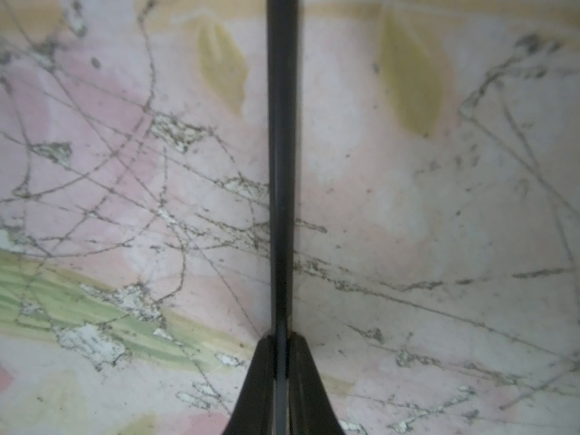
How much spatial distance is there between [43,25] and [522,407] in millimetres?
207

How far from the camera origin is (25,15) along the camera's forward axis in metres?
0.06

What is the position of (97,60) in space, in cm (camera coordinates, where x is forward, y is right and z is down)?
(6.1, -5.1, -3.9)

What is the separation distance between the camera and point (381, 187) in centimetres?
7.4

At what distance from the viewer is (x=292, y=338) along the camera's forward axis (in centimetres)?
9.2

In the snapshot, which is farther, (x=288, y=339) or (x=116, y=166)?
(x=288, y=339)

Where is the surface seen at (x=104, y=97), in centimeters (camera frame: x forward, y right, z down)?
(6.5, -5.2, -3.1)

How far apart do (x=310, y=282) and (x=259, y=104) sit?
0.06m

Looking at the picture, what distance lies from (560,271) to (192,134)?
12.4 centimetres

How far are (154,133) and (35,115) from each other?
3.5 centimetres

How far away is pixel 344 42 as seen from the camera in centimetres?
6.1

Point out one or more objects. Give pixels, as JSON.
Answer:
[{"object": "dark pencil", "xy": [282, 150]}]

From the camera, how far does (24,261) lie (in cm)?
8.3

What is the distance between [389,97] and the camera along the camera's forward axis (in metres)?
0.07

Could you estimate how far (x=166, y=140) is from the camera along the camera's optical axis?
0.225 ft

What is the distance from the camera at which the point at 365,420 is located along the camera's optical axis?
0.11 m

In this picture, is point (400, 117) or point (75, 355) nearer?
point (400, 117)
